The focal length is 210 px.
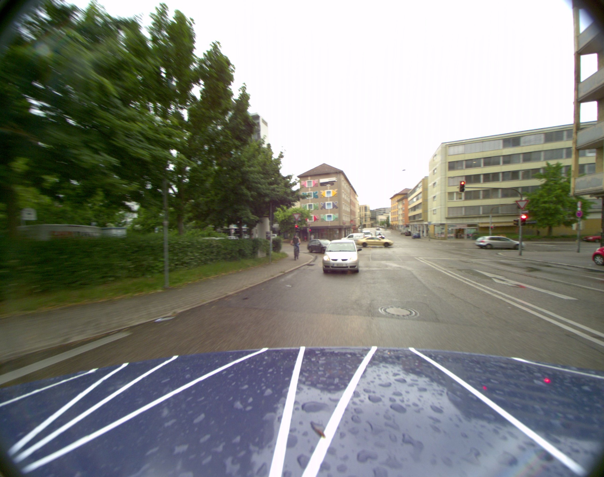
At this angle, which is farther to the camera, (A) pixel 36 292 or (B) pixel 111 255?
(B) pixel 111 255

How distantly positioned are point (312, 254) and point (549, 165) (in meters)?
42.8

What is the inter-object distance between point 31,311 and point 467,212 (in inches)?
2098

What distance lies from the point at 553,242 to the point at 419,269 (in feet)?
126

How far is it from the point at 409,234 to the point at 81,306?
77.5m

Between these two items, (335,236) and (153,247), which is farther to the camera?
(335,236)

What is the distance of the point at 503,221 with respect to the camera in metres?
39.9

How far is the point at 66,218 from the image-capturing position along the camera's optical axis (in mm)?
23957

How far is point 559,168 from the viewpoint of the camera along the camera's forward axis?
1270 inches

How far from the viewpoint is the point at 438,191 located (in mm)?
44920

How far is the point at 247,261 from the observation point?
12198 mm

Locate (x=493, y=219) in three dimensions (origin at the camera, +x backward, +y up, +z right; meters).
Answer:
(-40.38, 4.05, 36.18)

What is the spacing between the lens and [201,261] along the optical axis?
391 inches

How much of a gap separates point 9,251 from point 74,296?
1631 millimetres

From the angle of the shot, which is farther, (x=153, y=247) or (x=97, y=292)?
(x=153, y=247)

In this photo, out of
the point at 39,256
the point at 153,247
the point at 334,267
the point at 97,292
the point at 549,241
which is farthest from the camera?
the point at 549,241

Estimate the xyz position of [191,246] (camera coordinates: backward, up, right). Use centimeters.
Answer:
(-921, -23, -484)

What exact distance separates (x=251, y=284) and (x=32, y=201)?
22.1 feet

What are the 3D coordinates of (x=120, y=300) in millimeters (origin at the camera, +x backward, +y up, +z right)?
(-5616, -1580, -4850)

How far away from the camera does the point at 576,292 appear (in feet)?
20.8

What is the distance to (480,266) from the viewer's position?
462 inches

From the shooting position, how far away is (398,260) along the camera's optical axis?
14.6 meters

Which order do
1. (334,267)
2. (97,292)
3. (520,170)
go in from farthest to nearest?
1. (520,170)
2. (334,267)
3. (97,292)
